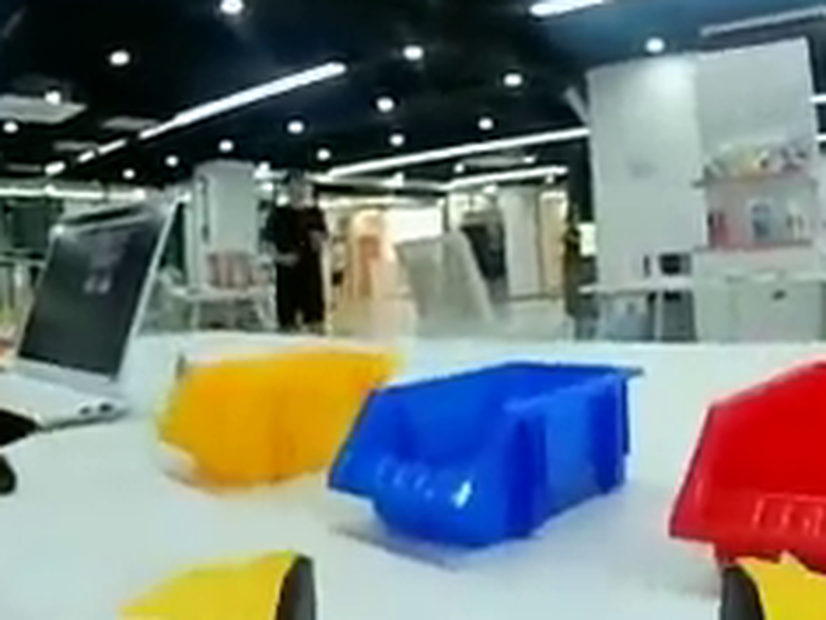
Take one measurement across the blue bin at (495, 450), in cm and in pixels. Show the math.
Physical size ≈ 17.6 cm
Edges: (341, 453), (628, 453)
Apparent size = 628 - 341 = 287 px
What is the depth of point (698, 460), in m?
0.322
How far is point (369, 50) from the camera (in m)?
4.956
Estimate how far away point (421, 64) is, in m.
5.107
